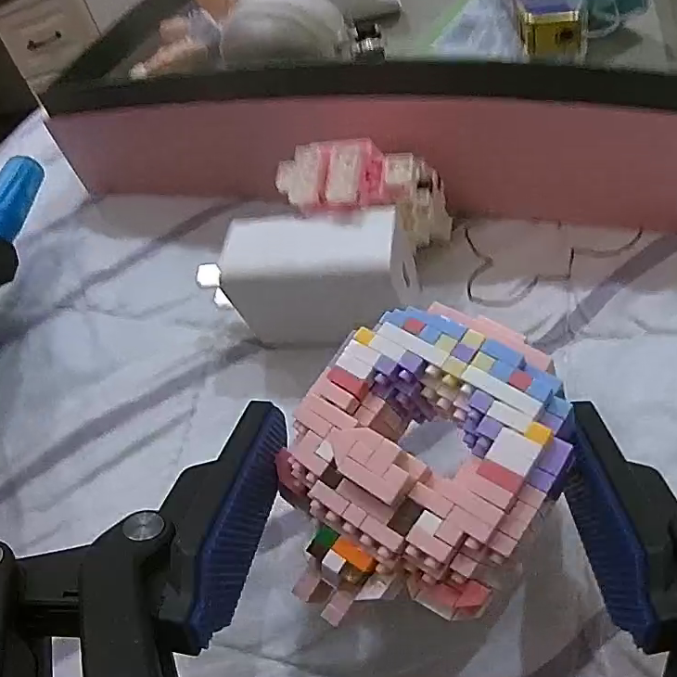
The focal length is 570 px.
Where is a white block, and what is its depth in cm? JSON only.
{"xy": [316, 277], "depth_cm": 14.5}
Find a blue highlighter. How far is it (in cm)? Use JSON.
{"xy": [7, 202], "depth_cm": 18.5}
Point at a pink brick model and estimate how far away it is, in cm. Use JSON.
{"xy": [393, 525], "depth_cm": 9.0}
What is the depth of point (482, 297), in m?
0.170
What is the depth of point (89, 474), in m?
0.144
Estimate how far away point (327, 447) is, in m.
0.095
